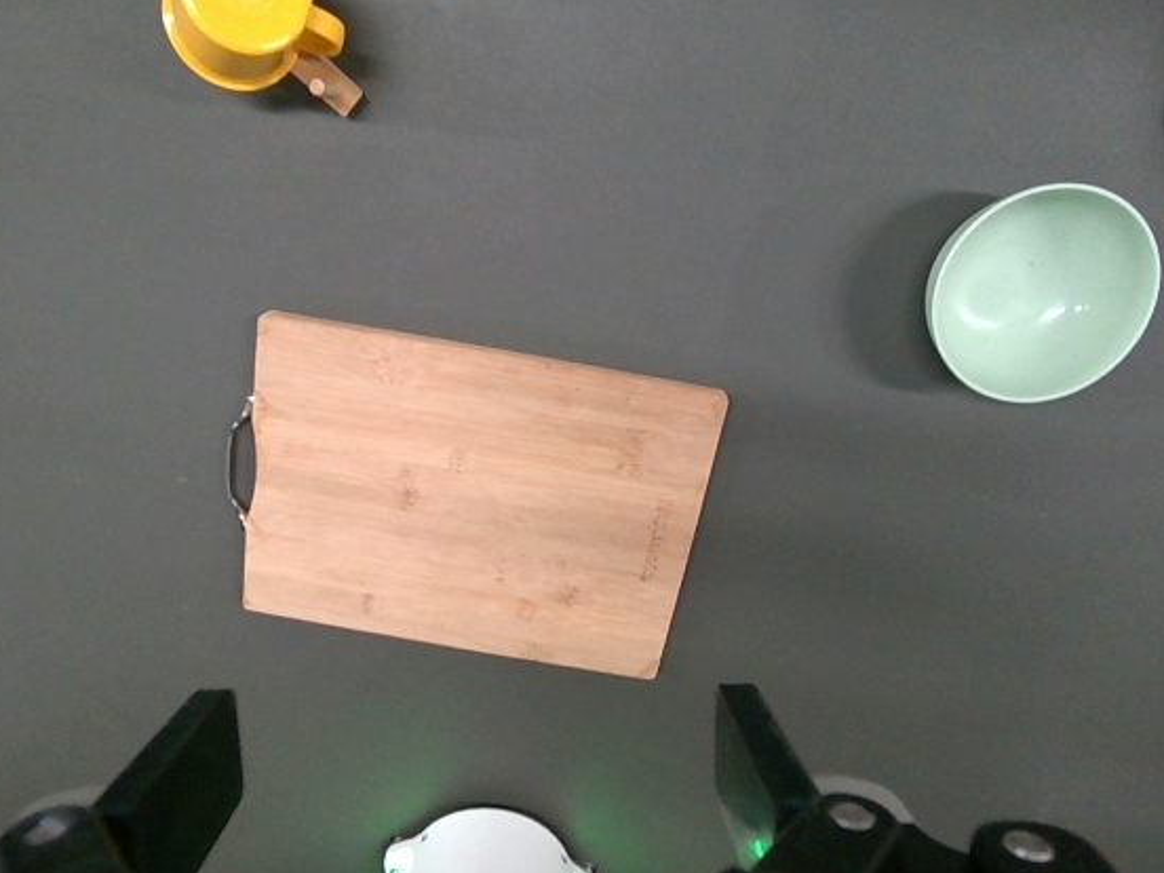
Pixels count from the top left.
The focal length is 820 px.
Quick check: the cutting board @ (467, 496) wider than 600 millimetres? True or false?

false

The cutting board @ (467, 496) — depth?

0.600 metres

